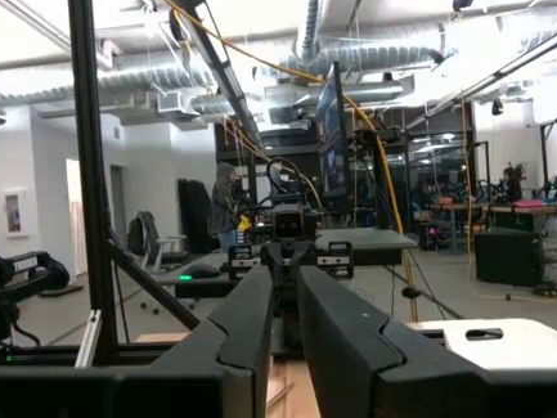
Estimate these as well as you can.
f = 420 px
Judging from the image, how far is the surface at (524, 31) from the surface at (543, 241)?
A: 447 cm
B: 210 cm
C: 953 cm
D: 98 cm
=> B
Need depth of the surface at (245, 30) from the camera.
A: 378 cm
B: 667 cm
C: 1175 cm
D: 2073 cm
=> A
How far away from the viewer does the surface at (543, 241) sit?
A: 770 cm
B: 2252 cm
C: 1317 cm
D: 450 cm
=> D
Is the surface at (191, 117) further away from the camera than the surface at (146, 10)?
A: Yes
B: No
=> A
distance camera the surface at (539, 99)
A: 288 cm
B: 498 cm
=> B
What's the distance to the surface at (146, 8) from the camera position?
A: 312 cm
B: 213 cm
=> A
